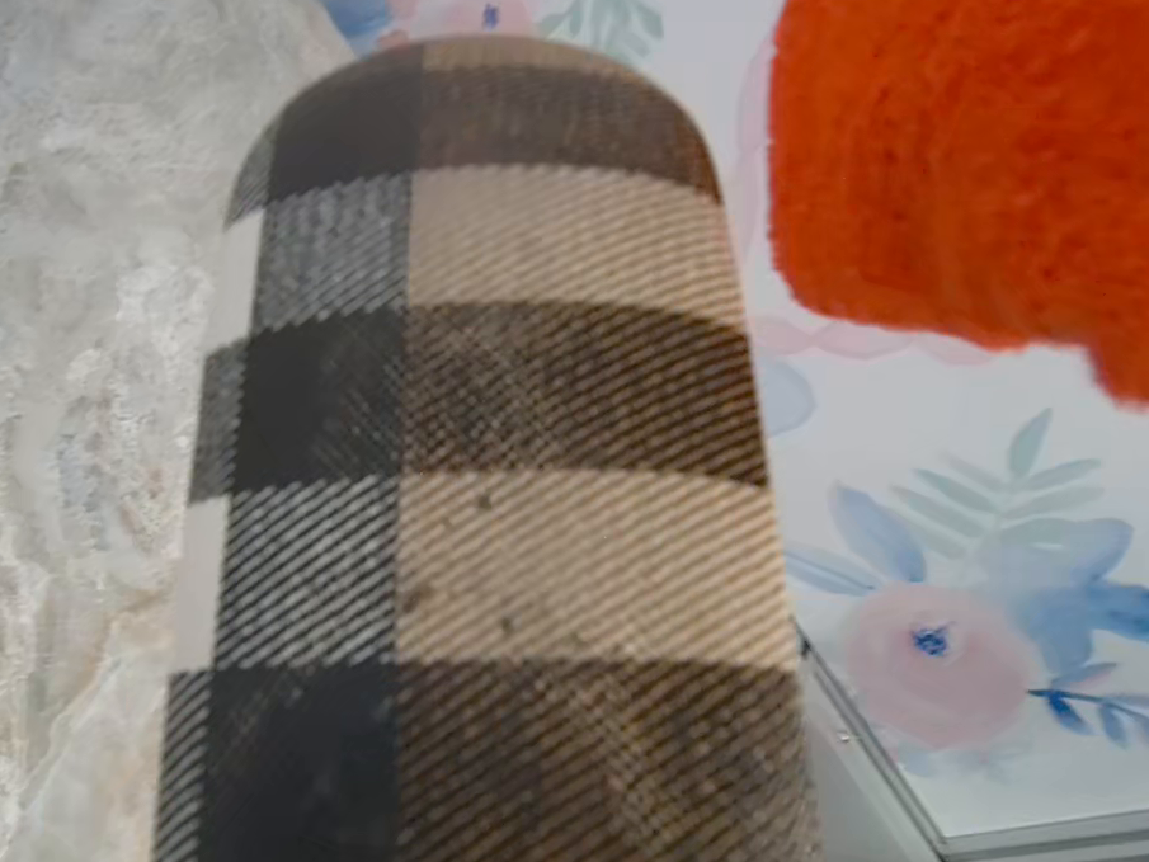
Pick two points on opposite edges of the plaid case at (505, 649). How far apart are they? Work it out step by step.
True size ≈ 5.9 cm
Endpoints: (179, 649), (794, 649)
Apparent size = 794 − 179 = 615 px
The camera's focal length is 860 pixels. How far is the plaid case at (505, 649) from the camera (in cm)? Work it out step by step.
Depth = focal length × true size / apparent size = 860 × 5.9 / 615 = 8.3 cm
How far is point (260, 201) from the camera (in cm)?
10.5
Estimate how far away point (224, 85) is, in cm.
42.4
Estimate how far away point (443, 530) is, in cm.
8.1
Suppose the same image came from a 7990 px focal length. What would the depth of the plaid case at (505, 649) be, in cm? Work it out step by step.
Depth = focal length × true size / apparent size = 7990 × 5.9 / 615 = 76.7 cm
